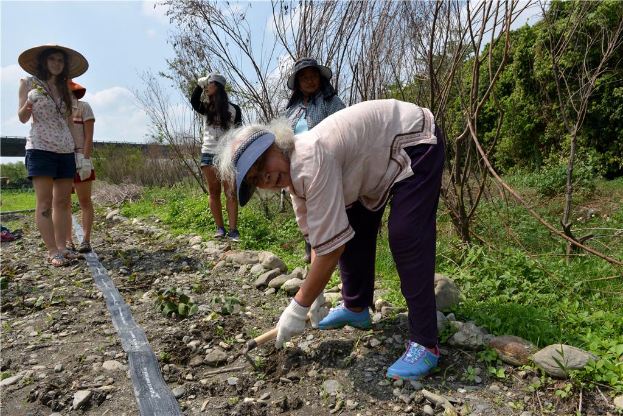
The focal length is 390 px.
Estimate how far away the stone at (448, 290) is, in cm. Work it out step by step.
Opposite edges: (441, 274), (441, 311)
True size ≈ 21.9 cm
Size in pixels = 311 - 274 = 37 px
Distance = focal length · true size / size in pixels = 390 · 21.9 / 37 = 230.8 cm
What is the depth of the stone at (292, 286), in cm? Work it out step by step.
Opposite edges: (298, 278), (286, 293)
True size ≈ 13.5 cm
Size in pixels = √((298 - 286)² + (293 - 278)²) = 19 px
Distance = focal length · true size / size in pixels = 390 · 13.5 / 19 = 277.1 cm
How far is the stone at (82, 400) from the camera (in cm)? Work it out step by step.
Opposite edges: (72, 407), (91, 391)
True size ≈ 11.1 cm
Size in pixels = √((91 - 72)² + (407 - 391)²) = 25 px
Distance = focal length · true size / size in pixels = 390 · 11.1 / 25 = 173.2 cm
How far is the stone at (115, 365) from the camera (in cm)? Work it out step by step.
Opposite edges: (101, 366), (126, 366)
True size ≈ 12.7 cm
Size in pixels = 126 - 101 = 25 px
Distance = focal length · true size / size in pixels = 390 · 12.7 / 25 = 198.1 cm
